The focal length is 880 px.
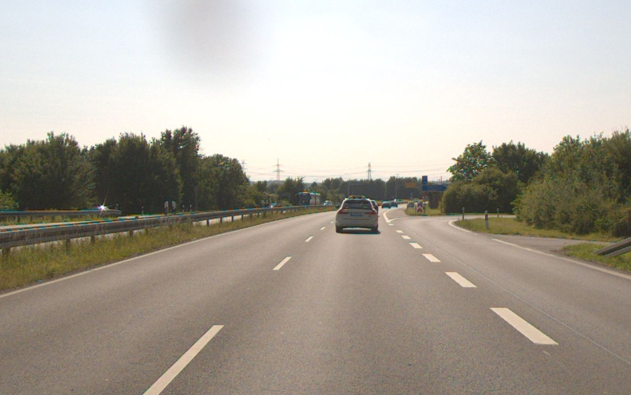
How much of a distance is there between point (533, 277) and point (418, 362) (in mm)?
9633

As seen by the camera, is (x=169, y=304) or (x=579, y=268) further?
(x=579, y=268)

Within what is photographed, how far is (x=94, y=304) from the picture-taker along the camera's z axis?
12649 millimetres

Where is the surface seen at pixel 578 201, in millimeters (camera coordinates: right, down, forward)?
(15526, 224, 51379)

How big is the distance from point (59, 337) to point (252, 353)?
2.22 metres

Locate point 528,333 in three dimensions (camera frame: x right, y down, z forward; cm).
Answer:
(244, 149, 1000)

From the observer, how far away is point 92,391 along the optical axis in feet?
23.0

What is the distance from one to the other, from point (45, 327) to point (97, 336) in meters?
0.98

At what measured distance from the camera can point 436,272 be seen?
18105 millimetres

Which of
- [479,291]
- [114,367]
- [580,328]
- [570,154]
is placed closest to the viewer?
[114,367]

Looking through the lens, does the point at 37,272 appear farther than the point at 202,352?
Yes

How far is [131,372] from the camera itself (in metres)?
7.76

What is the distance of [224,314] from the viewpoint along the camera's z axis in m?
11.6

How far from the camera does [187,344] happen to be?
9.19 meters

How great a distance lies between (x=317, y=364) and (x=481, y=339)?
236 centimetres

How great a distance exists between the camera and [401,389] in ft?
23.2

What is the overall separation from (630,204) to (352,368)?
138ft

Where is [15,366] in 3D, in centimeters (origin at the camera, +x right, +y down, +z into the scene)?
(-267, 143, 803)

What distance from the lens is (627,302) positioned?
43.0 ft

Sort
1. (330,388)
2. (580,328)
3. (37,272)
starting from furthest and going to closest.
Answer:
(37,272), (580,328), (330,388)

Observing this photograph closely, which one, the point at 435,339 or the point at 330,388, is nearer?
the point at 330,388

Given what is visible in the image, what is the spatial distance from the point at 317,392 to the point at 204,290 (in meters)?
7.88

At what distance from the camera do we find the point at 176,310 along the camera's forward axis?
39.3 ft
